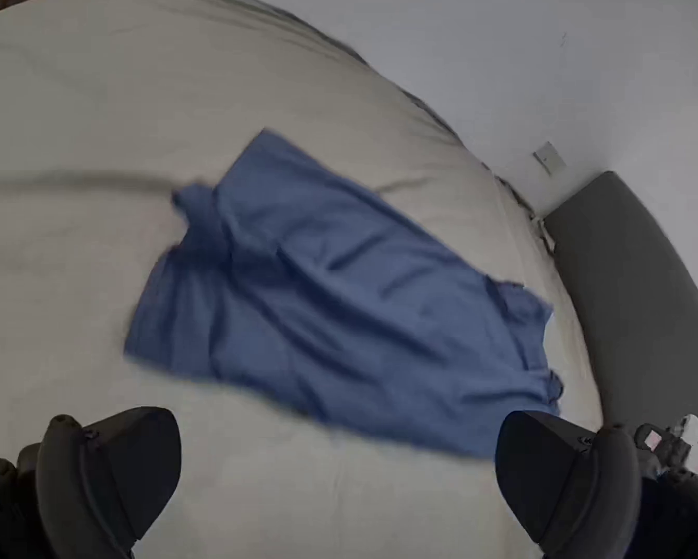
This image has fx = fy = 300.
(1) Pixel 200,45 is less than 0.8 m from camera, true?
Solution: yes
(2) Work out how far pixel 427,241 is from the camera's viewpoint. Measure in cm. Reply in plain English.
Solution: Pixel 427,241 appears at a camera distance of 43.4 cm.
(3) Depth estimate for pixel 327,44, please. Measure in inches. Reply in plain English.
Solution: From where the picture was taken, pixel 327,44 is about 31.2 in away.
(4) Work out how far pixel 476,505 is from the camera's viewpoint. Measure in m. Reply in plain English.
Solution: Relative to the camera, pixel 476,505 sits at a depth of 0.263 m.
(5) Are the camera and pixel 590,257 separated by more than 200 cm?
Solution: no
